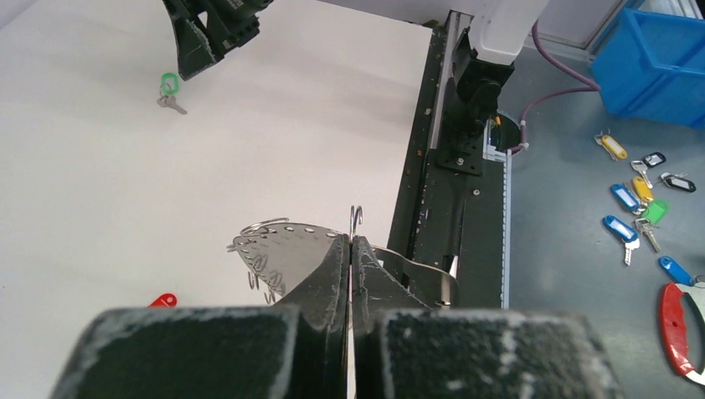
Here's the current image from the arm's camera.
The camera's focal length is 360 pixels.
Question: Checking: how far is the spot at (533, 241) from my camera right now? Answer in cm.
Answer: 49.2 cm.

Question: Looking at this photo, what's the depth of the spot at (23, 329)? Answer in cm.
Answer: 38.3 cm.

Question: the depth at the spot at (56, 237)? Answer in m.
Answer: 0.435 m.

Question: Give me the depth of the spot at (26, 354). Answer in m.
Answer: 0.372 m.

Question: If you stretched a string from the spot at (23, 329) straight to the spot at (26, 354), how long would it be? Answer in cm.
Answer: 2.8 cm.

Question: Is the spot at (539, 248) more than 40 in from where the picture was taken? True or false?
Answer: False.

